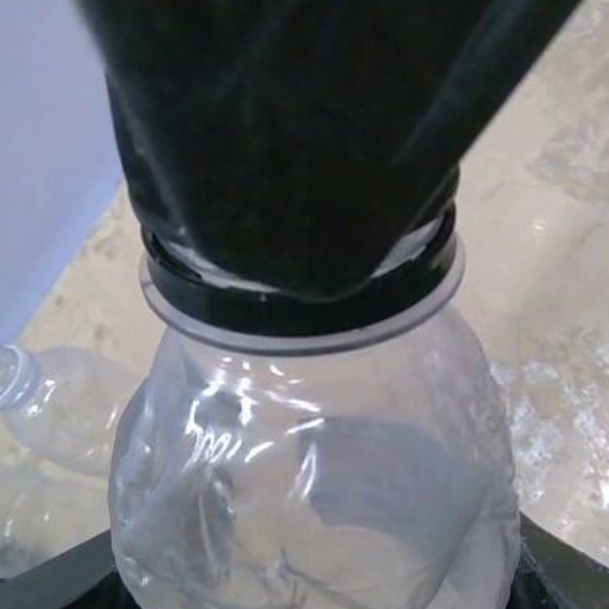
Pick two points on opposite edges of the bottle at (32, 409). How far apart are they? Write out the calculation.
True size ≈ 5.0 cm
Opposite edges: (21, 443), (53, 349)
Size in pixels = √((53 - 21)² + (443 - 349)²) = 99 px
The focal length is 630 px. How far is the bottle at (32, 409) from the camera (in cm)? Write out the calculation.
Distance = focal length × true size / size in pixels = 630 × 5.0 / 99 = 31.8 cm
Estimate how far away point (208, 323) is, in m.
0.061
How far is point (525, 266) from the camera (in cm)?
42.4
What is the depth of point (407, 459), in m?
0.067
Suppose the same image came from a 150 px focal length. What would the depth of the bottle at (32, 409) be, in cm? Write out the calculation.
Distance = focal length × true size / size in pixels = 150 × 5.0 / 99 = 7.6 cm
